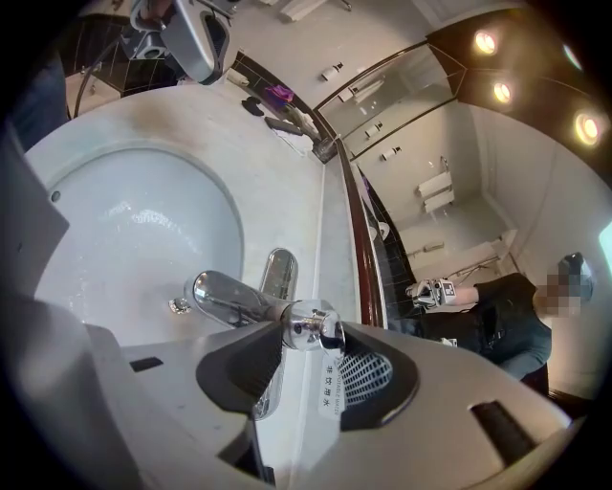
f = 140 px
farther of the spot at pixel <350, 174> and the spot at pixel <175, 200> = spot at pixel <350, 174>
distance from the spot at pixel <217, 218> to the spot at pixel <281, 198> (metres) = 0.158
the spot at pixel <189, 150> depth (metres) = 0.188
camera depth of the spot at pixel <301, 201> (metres) = 0.396
d(the spot at pixel <371, 286>, the spot at pixel <350, 174>) (metres) = 0.382
